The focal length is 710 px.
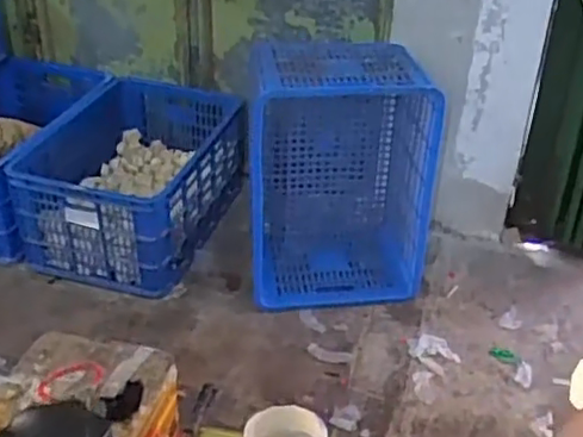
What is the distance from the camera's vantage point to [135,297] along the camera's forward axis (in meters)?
1.837

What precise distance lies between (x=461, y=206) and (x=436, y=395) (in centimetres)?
58.8

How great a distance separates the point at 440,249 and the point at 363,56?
2.032 feet

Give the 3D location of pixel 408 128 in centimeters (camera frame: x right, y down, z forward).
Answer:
(29.5, -22.8, 174.9)

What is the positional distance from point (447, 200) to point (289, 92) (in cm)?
67.2

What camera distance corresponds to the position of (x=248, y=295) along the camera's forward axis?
189.9cm

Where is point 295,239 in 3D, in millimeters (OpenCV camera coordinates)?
(15, 54, 1913)

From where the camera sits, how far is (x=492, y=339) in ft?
5.566

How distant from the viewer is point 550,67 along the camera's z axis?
1.692m

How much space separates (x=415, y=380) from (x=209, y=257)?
2.243ft

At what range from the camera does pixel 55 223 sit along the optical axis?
177.4cm

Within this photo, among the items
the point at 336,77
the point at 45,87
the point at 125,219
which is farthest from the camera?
the point at 45,87

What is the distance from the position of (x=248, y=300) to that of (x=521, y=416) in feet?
2.381

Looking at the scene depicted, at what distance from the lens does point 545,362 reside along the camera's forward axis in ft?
5.434

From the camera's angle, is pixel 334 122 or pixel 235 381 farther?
pixel 334 122

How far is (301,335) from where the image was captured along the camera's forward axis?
5.662 ft

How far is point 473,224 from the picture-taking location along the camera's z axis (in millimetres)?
1983

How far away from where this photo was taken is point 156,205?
63.86 inches

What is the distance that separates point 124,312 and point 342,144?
69.7cm

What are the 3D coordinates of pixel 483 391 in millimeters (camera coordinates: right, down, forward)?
(433, 384, 1596)

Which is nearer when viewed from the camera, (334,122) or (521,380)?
(521,380)

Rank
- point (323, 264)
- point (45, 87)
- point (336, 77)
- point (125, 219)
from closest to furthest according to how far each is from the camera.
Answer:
point (336, 77) < point (125, 219) < point (323, 264) < point (45, 87)

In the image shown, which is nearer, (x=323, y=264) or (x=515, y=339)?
(x=515, y=339)
